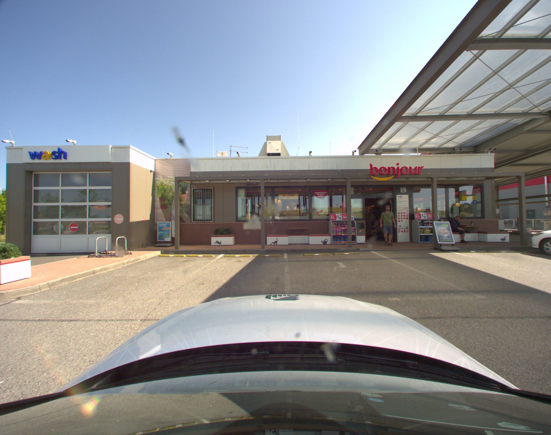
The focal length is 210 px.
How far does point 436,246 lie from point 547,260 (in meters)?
2.77

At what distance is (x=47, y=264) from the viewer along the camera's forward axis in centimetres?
609

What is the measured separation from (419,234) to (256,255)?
7790 millimetres

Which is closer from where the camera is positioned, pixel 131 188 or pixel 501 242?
pixel 131 188

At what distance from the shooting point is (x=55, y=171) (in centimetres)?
879

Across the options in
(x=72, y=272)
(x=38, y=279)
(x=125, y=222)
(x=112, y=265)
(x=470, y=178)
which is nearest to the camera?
(x=38, y=279)

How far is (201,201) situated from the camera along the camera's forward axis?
41.8 ft

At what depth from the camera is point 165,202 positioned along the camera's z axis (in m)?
10.4

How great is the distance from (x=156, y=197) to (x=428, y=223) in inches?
528

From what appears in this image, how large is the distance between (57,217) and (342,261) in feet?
46.0

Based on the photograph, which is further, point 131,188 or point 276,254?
point 131,188

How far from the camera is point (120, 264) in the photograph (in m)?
6.26

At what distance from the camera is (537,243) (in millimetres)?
7599

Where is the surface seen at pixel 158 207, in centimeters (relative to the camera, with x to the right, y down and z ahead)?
(-609, -42, 1038)

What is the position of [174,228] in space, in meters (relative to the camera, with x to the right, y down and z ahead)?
(-5.14, 0.58, 10.11)

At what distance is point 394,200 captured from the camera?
1036cm

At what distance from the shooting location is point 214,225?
33.9ft

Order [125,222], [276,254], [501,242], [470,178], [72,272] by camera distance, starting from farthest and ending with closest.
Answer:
1. [470,178]
2. [501,242]
3. [125,222]
4. [276,254]
5. [72,272]

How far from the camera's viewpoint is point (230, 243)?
32.2ft

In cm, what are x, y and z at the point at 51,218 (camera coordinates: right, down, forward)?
(-1134, 9, 1027)

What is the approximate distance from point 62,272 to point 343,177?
30.8 ft

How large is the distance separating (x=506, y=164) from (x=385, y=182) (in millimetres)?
13894

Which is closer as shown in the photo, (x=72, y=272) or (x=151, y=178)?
(x=72, y=272)
